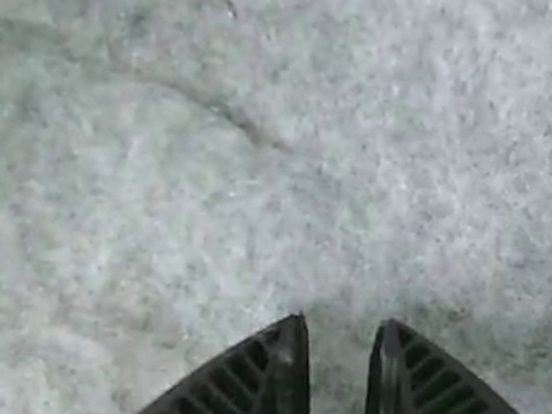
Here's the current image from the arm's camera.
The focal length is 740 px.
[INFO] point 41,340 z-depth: 0.133m
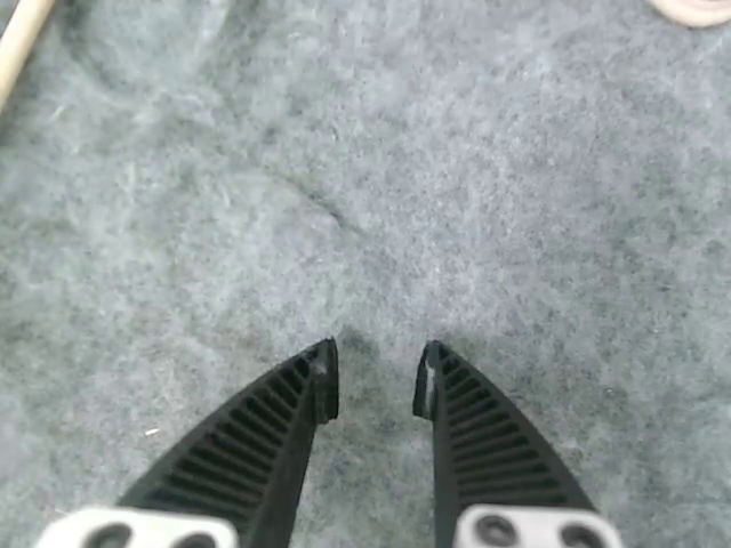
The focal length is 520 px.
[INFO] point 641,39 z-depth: 0.148m
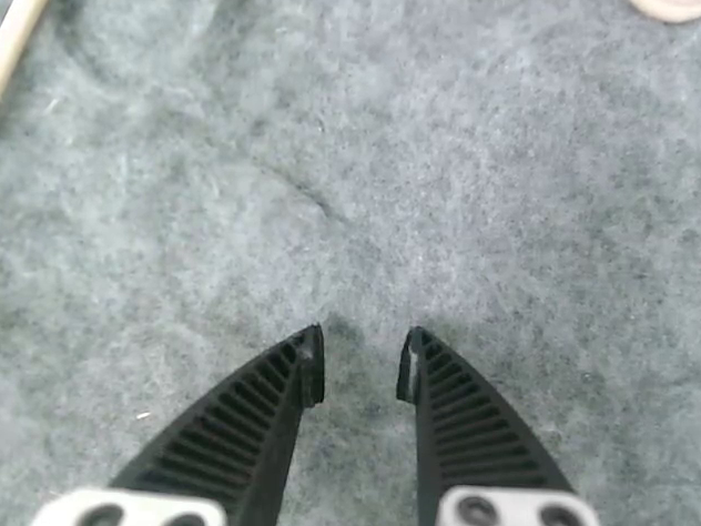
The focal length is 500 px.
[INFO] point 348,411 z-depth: 0.131m
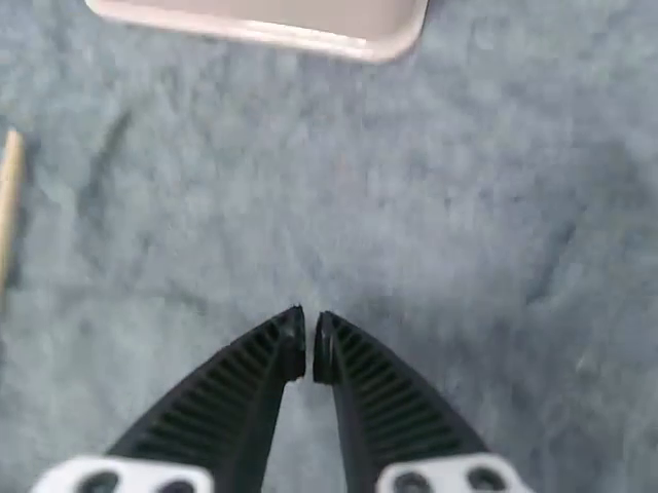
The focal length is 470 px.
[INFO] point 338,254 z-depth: 0.162m
